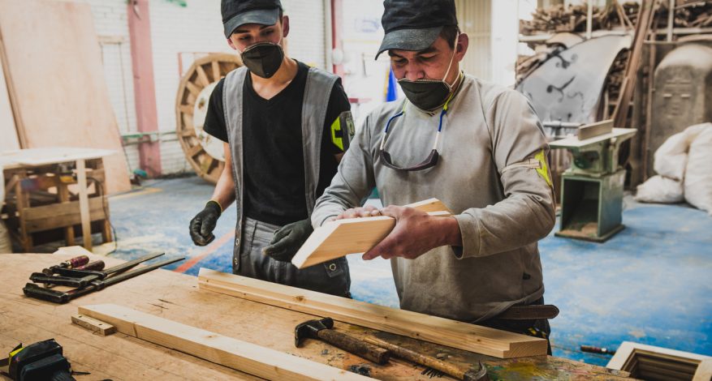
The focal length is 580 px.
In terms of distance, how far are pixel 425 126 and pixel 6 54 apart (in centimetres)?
739

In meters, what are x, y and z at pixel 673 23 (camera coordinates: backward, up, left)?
(-8.00, 2.31, -4.38)

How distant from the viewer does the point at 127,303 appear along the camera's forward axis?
196 centimetres

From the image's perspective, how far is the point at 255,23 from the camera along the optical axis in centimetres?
217

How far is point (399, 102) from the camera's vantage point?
185 cm

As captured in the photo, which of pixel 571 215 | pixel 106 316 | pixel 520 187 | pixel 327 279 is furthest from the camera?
pixel 571 215

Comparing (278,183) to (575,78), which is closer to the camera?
(278,183)

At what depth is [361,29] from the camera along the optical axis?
12.7 m

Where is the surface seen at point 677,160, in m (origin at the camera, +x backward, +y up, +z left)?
(-7.27, 0.37, -4.03)

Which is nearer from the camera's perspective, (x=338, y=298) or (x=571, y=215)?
(x=338, y=298)

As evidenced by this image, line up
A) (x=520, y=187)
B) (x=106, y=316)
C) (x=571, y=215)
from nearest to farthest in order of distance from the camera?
(x=520, y=187)
(x=106, y=316)
(x=571, y=215)

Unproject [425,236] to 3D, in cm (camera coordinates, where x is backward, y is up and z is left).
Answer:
(-139, -11, -17)

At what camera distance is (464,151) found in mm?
1604

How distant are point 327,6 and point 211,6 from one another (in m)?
2.74

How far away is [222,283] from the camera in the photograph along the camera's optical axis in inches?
79.3

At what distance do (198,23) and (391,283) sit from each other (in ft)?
23.5

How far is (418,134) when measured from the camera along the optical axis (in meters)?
1.71

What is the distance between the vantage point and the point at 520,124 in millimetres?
1510

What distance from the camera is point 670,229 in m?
6.16

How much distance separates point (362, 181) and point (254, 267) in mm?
743

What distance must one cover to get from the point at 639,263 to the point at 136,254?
15.2ft

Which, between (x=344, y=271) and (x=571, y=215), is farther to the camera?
(x=571, y=215)

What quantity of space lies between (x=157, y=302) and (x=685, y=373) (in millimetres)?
2210
